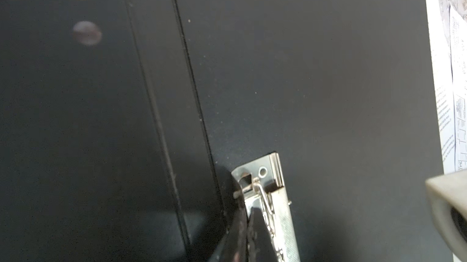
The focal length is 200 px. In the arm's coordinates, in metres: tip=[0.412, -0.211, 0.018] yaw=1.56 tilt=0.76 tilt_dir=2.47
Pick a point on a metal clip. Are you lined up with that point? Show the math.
Metal clip: pixel (274, 198)
Spot straight below the gripper: (240, 217)
Offset right in the picture ~ 0.019 m
Offset up in the picture ~ 0.006 m
Picture right, in the arm's axes = (cos(yaw), sin(yaw)) = (cos(1.56), sin(1.56)) = (0.011, 1.000)
Picture up, in the arm's axes = (-sin(yaw), cos(yaw)) = (-1.000, 0.011)
Move = offset right * picture right + offset up * picture up = 0.019 * (0.011, 1.000) + 0.006 * (-1.000, 0.011) = (-0.006, 0.019) m
New position = tip + move = (0.412, -0.211) + (-0.006, 0.019) = (0.406, -0.192) m
Length of the move = sqrt((-0.006)**2 + 0.019**2) = 0.01992 m
Lined up (within 0.02 m)? 0.01992 < 0.02, so yes
